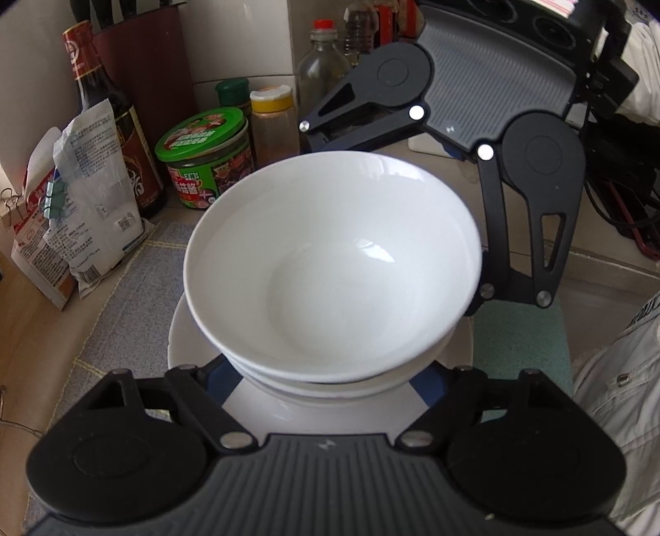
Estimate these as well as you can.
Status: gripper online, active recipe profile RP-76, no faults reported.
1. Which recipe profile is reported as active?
The active recipe profile is RP-76.
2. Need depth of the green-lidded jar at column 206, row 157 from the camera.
approximately 26.5 cm
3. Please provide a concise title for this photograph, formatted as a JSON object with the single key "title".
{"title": "Gripper Above Tableware on a Kitchen Counter"}
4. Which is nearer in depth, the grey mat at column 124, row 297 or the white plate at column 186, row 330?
the white plate
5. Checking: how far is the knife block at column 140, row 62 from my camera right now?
approximately 22.6 cm
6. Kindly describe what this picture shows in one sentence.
The picture shows a black gripper near white bowls stacked on a white plate, with jars, bottles and packets standing on the counter behind them.
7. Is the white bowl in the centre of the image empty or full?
The white bowl is empty.
